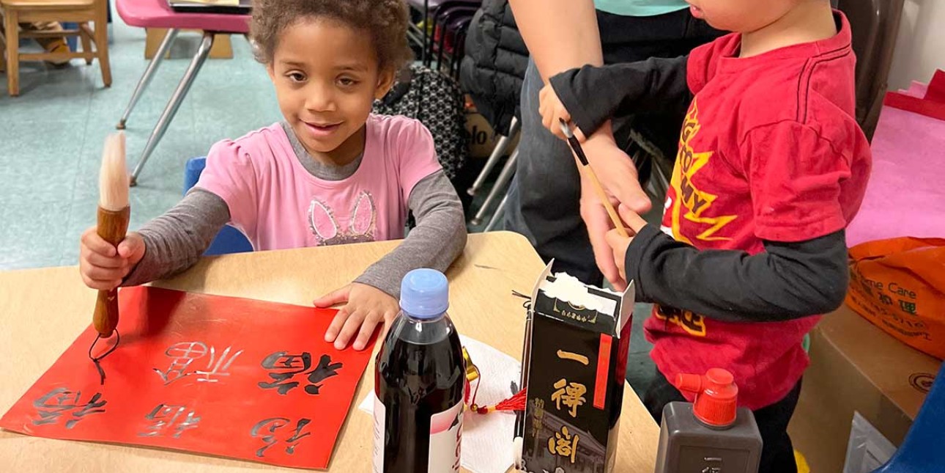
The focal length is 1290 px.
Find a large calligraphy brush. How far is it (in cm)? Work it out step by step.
Location: (110, 234)
Edge pixels: (102, 383), (119, 131)
Size in pixels = √((119 − 102)² + (383 − 131)²) = 253 px
Actual size ≈ 23.3 cm
Depth = focal length × actual size / size in pixels = 1290 × 23.3 / 253 = 118.8 cm
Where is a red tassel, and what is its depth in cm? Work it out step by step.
Location: (502, 405)
Edge pixels: (469, 408), (525, 400)
Size in pixels = √((525 − 469)² + (408 − 400)²) = 57 px
Actual size ≈ 4.9 cm
Depth = focal length × actual size / size in pixels = 1290 × 4.9 / 57 = 110.9 cm
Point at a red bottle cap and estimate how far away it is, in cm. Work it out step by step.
Location: (713, 397)
Edge pixels: (694, 375), (734, 422)
Size in pixels = √((734 − 694)² + (422 − 375)²) = 62 px
Actual size ≈ 4.7 cm
Depth = focal length × actual size / size in pixels = 1290 × 4.7 / 62 = 97.8 cm
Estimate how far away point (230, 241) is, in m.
1.60
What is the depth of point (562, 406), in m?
1.01
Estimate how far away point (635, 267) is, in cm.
123.1
